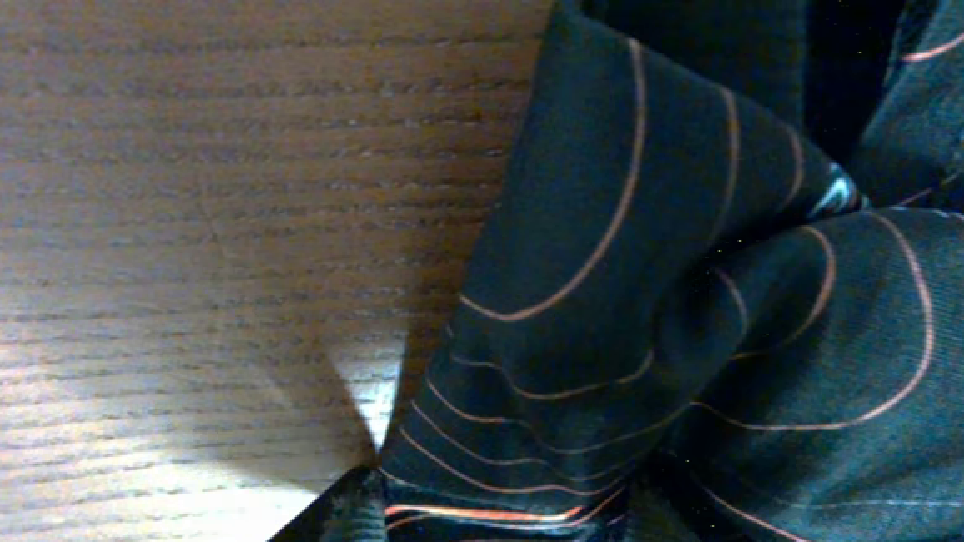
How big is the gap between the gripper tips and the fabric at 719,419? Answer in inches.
It's 1.6 inches.
